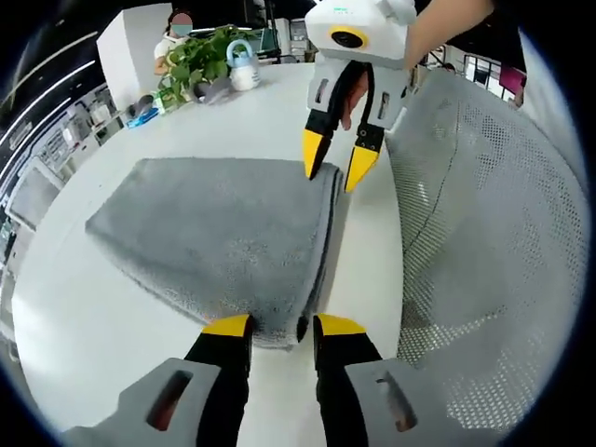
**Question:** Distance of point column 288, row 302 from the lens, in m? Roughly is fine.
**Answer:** Around 0.13 meters.

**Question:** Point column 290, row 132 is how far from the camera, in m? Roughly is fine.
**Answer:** That's 0.30 meters.

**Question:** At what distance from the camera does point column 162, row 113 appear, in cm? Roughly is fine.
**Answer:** It's about 55 centimeters away.

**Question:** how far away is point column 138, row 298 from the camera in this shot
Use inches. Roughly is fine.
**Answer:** I'd say 5 inches.

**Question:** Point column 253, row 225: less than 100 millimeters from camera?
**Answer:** no

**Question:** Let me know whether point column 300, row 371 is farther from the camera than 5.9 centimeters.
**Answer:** yes

